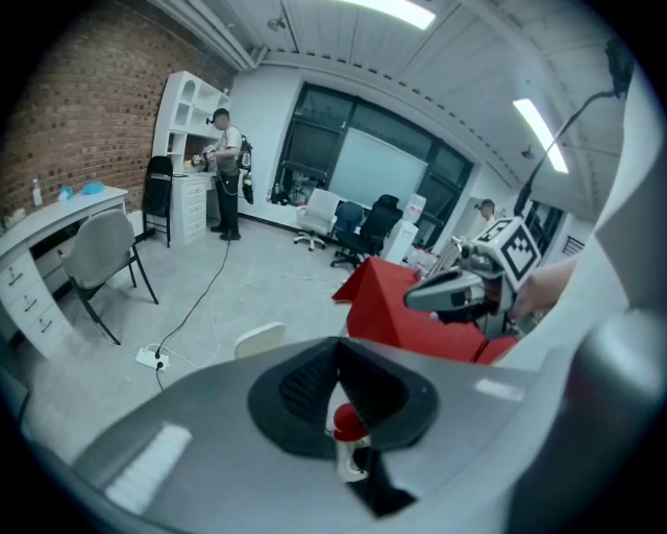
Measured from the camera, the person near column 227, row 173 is 1.48 metres away.
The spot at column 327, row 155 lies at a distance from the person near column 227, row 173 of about 1.68 metres.
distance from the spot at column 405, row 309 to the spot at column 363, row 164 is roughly 2.80 metres
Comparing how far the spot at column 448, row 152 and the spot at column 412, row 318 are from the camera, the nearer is the spot at column 412, row 318.
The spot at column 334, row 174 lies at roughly 2.56 metres from the camera.
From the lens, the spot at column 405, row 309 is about 0.46 metres away.
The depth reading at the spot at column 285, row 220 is 2.64 metres.
